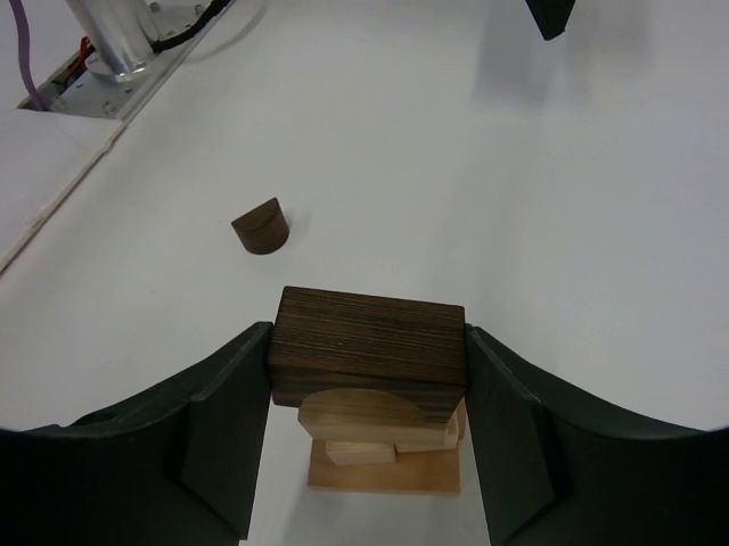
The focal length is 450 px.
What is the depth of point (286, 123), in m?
0.394
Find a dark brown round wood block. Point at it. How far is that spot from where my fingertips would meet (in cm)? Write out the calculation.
Where the fingertips would meet: at (364, 343), depth ~ 14.9 cm
Dark brown round wood block: at (262, 228), depth ~ 29.5 cm
Ahead = object depth - fingertip depth = 29.5 - 14.9 = 14.6 cm
Right of the fingertips ~ -7.0 cm
Down from the fingertips ~ -5.5 cm
Total distance = sqrt(ahead**2 + right**2 + down**2) = sqrt(14.6**2 + (-7.0)**2 + (-5.5)**2) = 17.1 cm
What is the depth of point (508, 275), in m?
0.285
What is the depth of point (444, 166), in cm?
34.5
